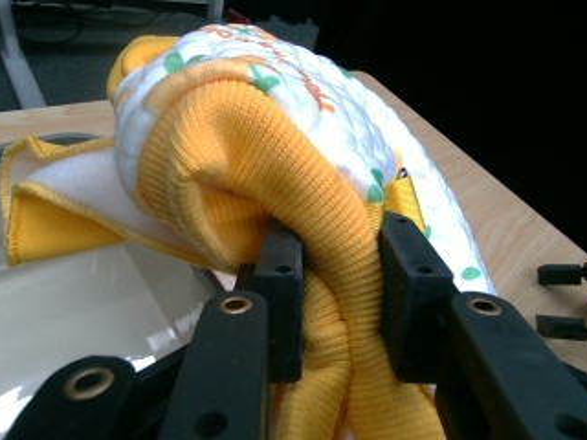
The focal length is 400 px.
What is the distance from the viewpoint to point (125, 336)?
0.266 m

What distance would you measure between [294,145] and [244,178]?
0.042ft

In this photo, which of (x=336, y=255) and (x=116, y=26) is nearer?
(x=336, y=255)

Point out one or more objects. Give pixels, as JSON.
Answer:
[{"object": "clear plastic bin", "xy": [19, 303]}, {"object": "yellow knit cloth", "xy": [276, 184]}]

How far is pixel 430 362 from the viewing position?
0.250 ft

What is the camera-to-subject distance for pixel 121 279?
0.954ft

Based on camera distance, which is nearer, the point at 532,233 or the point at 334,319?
the point at 334,319

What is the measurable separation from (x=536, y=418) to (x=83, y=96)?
1.611 meters

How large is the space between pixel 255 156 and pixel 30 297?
0.255m

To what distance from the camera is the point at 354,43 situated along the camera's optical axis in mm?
1251

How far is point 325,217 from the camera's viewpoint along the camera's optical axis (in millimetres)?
83

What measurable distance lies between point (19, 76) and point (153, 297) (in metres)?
1.373

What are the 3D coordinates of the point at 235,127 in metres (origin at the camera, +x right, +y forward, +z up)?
(-0.012, 0.080, 0.018)

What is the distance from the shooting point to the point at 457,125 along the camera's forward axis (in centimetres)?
106.2

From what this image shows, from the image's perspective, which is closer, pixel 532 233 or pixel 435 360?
pixel 435 360

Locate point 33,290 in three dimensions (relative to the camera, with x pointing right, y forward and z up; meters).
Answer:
(-0.174, 0.266, -0.047)

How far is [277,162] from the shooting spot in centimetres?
8.0

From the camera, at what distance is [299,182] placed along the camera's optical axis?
0.263ft
